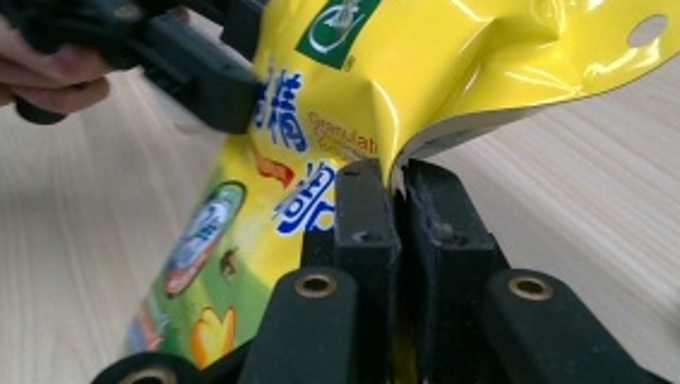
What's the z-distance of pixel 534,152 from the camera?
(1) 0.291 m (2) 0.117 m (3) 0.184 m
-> 1
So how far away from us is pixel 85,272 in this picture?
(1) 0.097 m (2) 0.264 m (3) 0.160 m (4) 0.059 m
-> 2
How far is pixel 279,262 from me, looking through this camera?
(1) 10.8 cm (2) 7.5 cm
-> 1
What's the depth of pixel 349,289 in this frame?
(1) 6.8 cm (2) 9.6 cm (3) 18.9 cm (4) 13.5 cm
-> 1
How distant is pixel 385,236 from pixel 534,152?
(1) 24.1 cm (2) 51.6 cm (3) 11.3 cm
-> 1
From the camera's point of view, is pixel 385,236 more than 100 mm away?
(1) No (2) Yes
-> 1
